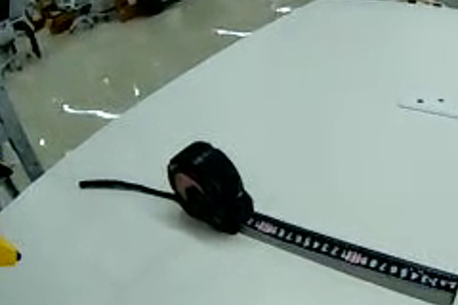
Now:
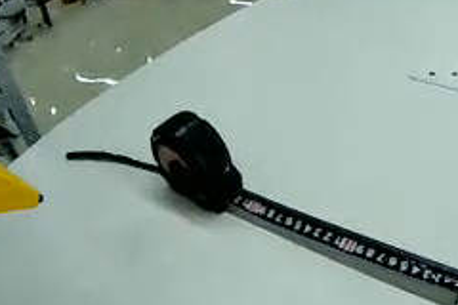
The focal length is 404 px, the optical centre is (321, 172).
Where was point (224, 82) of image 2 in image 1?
[225, 113]
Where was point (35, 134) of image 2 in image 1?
[37, 166]
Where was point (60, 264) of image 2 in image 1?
[80, 285]
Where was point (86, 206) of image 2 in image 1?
[102, 231]
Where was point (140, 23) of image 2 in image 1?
[128, 54]
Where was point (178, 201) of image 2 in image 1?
[192, 223]
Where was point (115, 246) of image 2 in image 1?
[134, 267]
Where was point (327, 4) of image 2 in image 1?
[317, 36]
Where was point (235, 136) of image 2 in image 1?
[241, 163]
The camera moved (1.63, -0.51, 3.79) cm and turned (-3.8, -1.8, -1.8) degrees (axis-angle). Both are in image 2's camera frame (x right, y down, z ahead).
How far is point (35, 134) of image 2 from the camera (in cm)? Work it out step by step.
Match in image 1: (37, 166)
Lens distortion: too large to triangulate
Depth ~ 88.7 cm
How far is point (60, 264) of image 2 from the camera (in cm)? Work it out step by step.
Match in image 1: (80, 285)
Lens distortion: too large to triangulate
Depth ~ 34.1 cm
